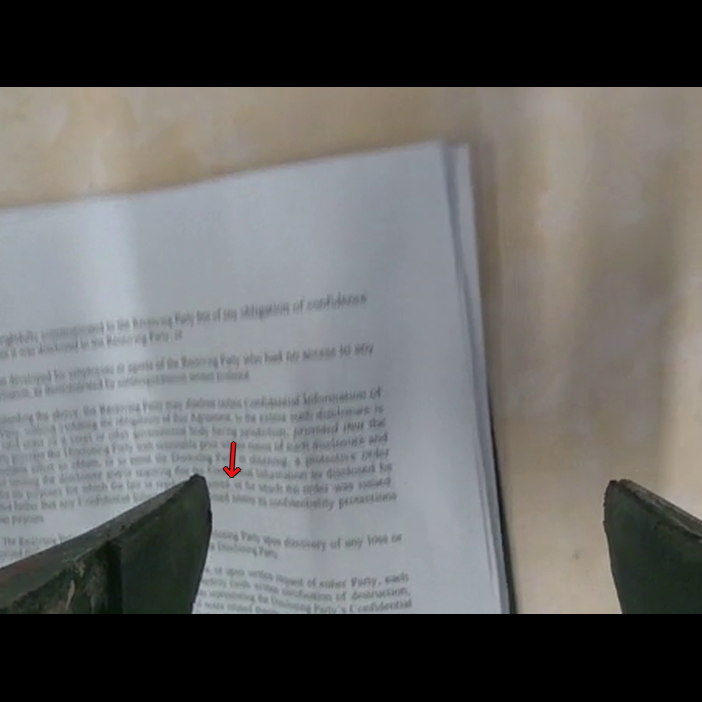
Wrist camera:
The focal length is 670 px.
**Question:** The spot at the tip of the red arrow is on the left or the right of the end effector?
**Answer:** left

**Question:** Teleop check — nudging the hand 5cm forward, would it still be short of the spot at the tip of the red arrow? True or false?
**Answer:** false

